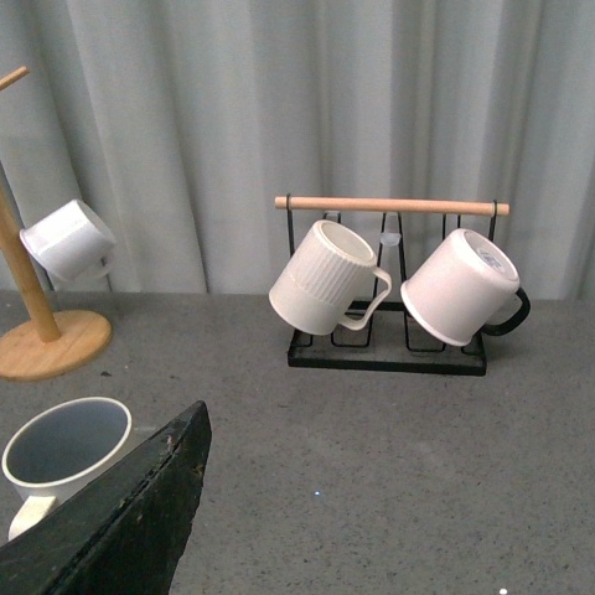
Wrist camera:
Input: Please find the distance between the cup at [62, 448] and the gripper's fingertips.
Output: 37.6 centimeters
